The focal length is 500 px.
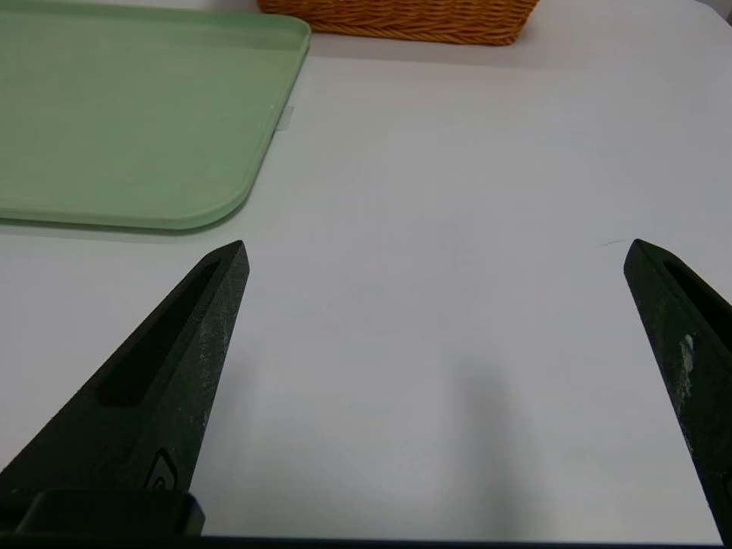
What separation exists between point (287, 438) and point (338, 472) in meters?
0.023

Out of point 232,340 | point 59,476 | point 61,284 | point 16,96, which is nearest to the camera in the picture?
point 59,476

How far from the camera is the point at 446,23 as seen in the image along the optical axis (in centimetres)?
40.4

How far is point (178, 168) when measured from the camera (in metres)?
0.293

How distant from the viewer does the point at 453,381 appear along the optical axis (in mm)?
200

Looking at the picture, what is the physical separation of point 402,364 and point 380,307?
1.26 inches

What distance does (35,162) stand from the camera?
297mm

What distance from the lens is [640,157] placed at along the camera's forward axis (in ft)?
1.017

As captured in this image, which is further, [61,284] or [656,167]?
[656,167]

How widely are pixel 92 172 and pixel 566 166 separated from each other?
0.922ft

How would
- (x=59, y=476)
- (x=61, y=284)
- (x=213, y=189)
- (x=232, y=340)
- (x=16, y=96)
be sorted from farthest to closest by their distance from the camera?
(x=16, y=96)
(x=213, y=189)
(x=61, y=284)
(x=232, y=340)
(x=59, y=476)

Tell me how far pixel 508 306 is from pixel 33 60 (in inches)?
15.45

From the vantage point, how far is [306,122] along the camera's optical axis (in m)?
0.332

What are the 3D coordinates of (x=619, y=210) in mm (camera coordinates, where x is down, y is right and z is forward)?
(-37, 145, 274)

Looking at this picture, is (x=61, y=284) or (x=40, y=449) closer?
(x=40, y=449)

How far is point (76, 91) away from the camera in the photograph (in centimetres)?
35.2

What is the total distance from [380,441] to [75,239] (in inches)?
7.31

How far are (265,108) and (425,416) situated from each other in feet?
0.796

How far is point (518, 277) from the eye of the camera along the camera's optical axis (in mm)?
238

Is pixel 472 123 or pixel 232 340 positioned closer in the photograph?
pixel 232 340

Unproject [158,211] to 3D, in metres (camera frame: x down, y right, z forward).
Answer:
(-0.033, -0.109, 0.268)

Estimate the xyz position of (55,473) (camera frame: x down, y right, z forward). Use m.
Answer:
(0.025, -0.039, 0.064)

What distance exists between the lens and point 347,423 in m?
0.188
